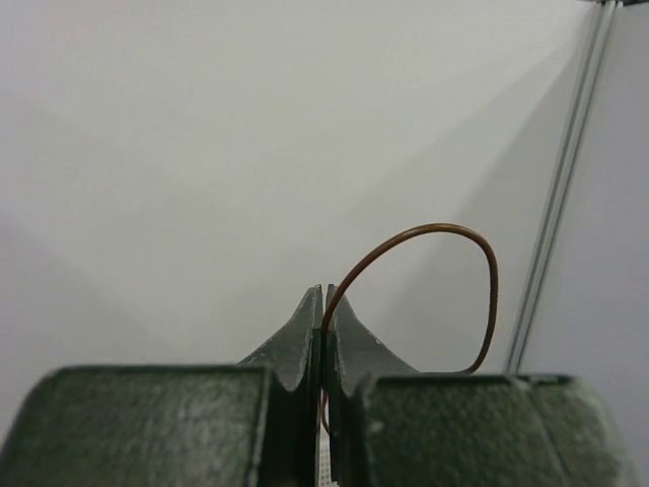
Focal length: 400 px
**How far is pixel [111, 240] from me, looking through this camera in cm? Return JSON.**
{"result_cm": 55.9}

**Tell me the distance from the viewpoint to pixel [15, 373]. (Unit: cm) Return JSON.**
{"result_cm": 57.1}

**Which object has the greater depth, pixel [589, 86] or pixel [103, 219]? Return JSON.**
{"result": "pixel [589, 86]"}

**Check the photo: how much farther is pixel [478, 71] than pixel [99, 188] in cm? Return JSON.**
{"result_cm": 15.0}

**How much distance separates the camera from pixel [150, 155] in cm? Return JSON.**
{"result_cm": 54.3}

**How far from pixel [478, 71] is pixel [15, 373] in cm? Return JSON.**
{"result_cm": 87.1}

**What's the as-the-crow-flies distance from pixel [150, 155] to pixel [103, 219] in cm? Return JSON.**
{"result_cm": 11.0}

